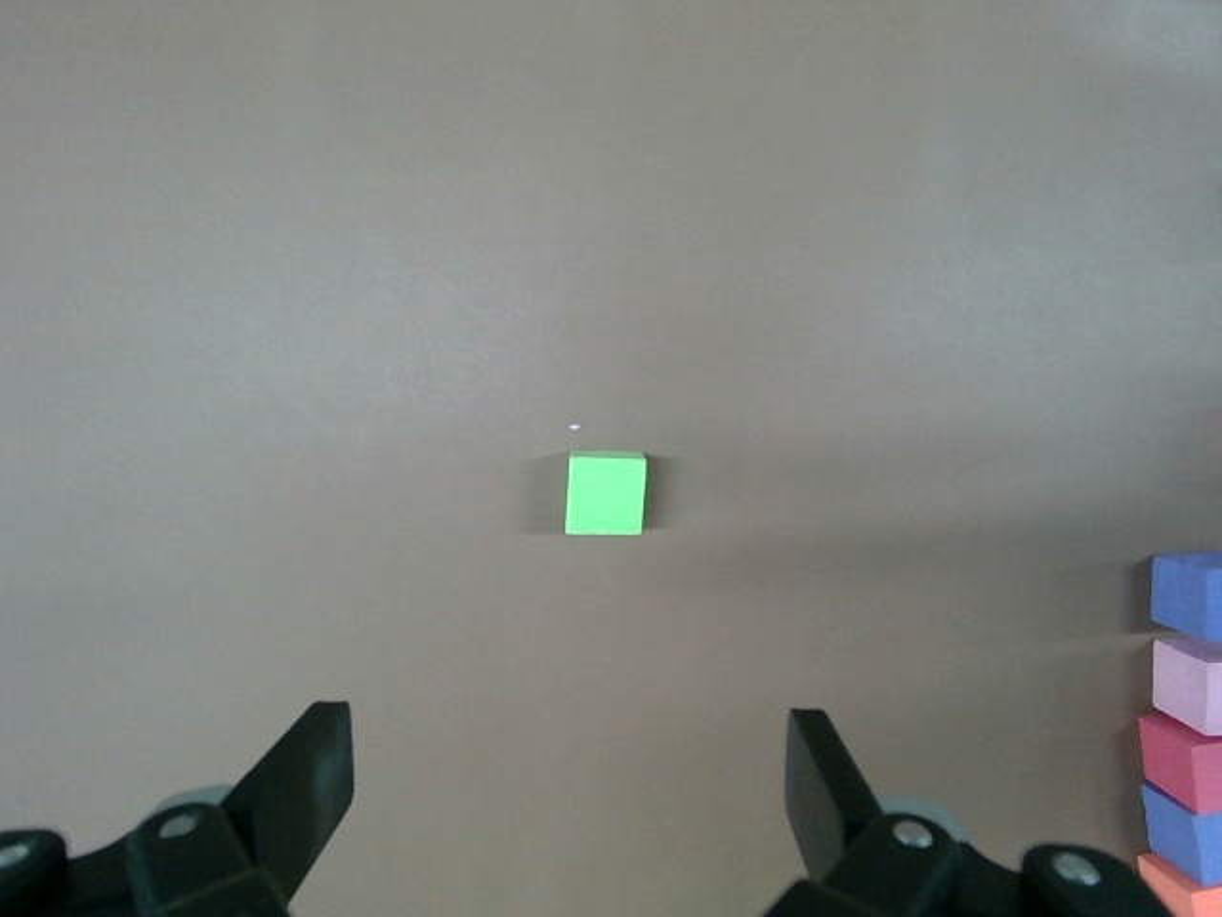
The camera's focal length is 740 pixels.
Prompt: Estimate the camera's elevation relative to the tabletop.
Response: 0.626 m.

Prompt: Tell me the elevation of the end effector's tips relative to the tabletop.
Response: 0.468 m.

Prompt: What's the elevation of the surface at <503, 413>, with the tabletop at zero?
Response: 0.000 m.

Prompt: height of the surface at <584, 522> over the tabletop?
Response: 0.059 m.

